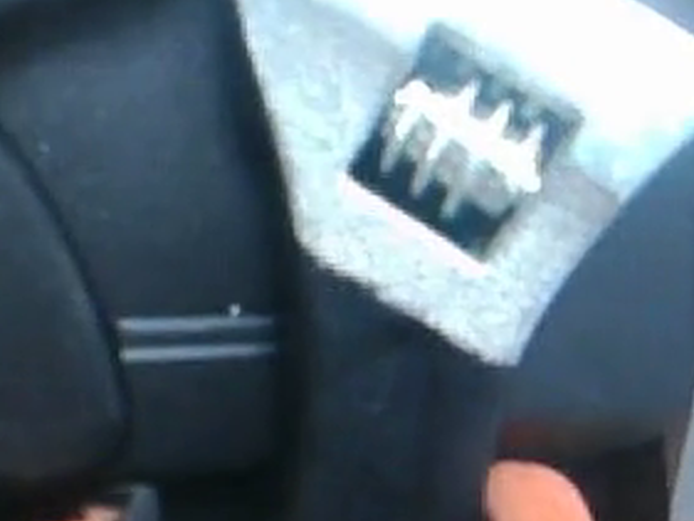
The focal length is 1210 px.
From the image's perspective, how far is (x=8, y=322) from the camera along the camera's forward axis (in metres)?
0.102

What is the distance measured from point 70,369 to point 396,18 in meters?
0.041

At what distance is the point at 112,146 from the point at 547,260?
0.039 meters

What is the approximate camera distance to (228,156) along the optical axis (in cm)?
11.0

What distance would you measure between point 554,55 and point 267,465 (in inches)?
1.78

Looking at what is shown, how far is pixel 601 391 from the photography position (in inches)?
4.79

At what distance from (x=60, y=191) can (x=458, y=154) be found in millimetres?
34

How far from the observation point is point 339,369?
106 mm

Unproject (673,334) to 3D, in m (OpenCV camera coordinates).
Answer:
(0.033, 0.007, 0.124)

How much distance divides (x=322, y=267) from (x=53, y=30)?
0.030 meters

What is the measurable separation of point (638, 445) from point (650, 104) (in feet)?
0.178

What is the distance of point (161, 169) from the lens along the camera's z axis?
10.8 cm

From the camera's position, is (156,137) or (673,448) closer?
(156,137)

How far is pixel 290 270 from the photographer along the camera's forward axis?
4.28 inches

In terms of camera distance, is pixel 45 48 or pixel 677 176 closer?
pixel 45 48

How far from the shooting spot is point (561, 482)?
0.116 meters

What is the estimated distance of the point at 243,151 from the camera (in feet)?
0.363

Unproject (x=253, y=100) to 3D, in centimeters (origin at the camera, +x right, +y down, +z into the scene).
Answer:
(-0.9, -1.5, 11.0)

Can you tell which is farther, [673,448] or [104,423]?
[673,448]

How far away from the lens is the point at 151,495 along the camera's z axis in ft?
0.361

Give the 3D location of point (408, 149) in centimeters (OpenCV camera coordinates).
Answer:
(0.5, -0.9, 10.1)
